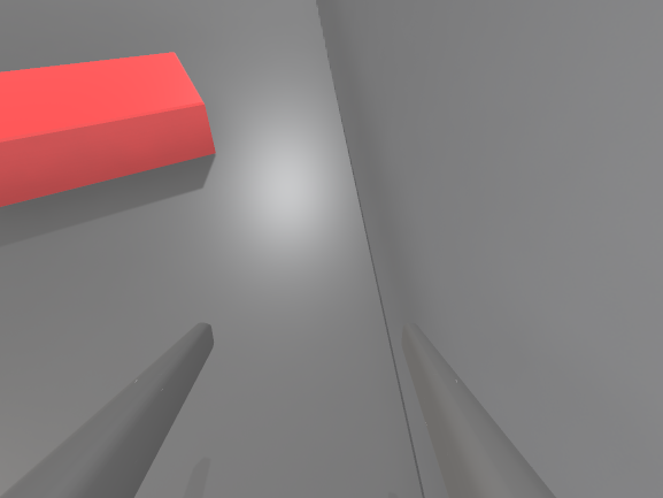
| farther target (the spot at pixel <309, 158>, the spot at pixel <262, 247>) | The spot at pixel <309, 158>. |
| the block at <79, 125> depth estimate | 169 millimeters. |
| the spot at pixel <280, 396> range from camera | 154 millimeters. |
| depth at the spot at pixel <537, 84> | 103 millimeters. |
| nearer of the spot at pixel <441, 225> and the spot at pixel <488, 181> | The spot at pixel <488, 181>. |
| the spot at pixel <463, 92> observed depth | 142 millimeters. |
